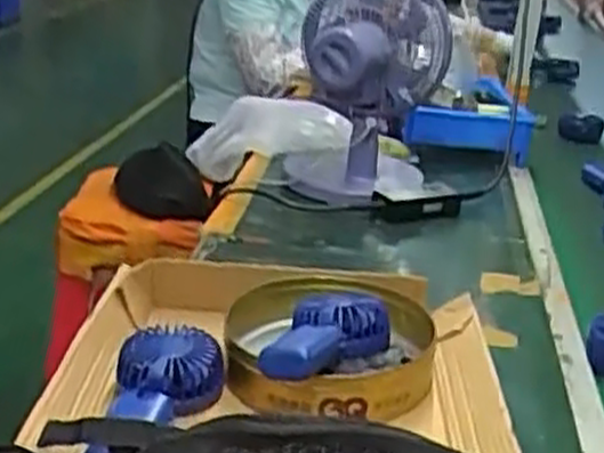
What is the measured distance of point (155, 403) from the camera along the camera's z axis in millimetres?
693

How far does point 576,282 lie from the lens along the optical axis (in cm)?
154.2

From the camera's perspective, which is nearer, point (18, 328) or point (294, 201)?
point (294, 201)

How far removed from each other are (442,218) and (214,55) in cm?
70.1

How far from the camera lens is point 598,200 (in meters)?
1.374

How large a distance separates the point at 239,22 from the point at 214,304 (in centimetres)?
82.2

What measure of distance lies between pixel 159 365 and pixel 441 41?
0.638m

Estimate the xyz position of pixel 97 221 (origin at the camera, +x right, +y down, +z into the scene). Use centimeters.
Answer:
(-31.9, -0.7, 145.9)

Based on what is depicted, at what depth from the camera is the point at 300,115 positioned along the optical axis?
132.0 cm

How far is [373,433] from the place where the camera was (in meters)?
0.562

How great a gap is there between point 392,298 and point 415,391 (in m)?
0.110

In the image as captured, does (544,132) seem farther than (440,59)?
Yes

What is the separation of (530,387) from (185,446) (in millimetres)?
392

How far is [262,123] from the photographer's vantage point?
4.221 ft

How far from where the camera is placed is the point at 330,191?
46.67 inches

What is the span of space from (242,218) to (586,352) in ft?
1.498

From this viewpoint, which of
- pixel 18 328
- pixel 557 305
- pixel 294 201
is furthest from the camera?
pixel 18 328

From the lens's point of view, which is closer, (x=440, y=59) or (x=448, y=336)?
(x=448, y=336)

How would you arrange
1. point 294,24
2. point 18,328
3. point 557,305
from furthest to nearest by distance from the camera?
point 18,328 > point 294,24 > point 557,305

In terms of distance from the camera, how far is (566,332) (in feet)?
2.997

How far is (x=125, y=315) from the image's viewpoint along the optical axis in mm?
820

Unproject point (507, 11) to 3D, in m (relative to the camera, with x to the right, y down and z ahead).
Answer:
(0.620, -0.648, 2.727)

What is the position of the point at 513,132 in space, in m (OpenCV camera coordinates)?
(0.325, -0.144, 1.387)
